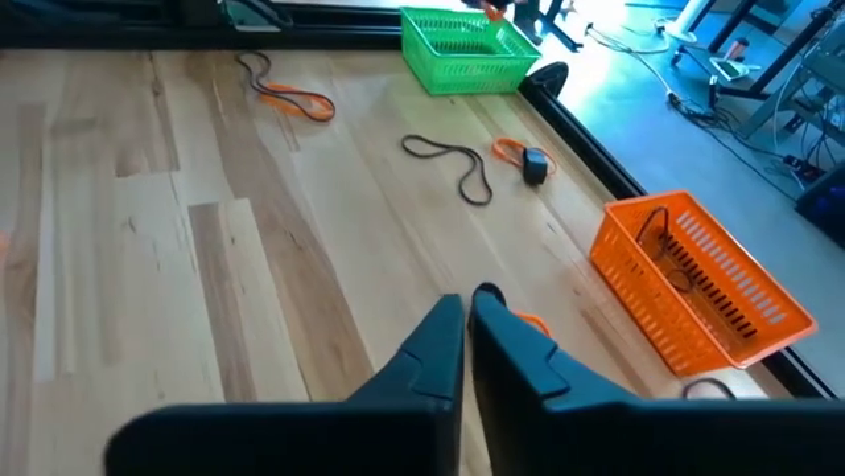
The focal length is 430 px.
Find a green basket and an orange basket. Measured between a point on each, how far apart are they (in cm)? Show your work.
Green basket: at (491, 60), depth ≈ 49.1 cm
Orange basket: at (717, 316), depth ≈ 38.2 cm
Difference across the image ≈ 33.4 cm
Depth difference = 49.1 − 38.2 = 10.9 cm
Distance = √(difference across the image² + depth difference²) = √(33.4² + 10.9²) = 35.1 cm
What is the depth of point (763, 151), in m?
2.618
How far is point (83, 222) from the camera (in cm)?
29.2
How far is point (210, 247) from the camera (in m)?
0.305
